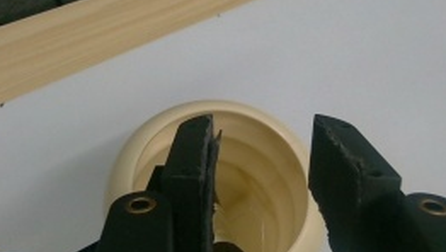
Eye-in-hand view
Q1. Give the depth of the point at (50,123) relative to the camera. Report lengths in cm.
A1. 27.5 centimeters

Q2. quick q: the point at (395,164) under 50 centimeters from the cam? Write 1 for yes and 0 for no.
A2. 1

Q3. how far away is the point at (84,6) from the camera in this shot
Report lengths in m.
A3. 0.364 meters

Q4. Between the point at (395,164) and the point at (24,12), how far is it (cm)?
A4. 123.6 centimeters

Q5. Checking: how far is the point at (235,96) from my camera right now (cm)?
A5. 31.1 centimeters

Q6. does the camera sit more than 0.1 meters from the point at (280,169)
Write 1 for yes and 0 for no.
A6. 1

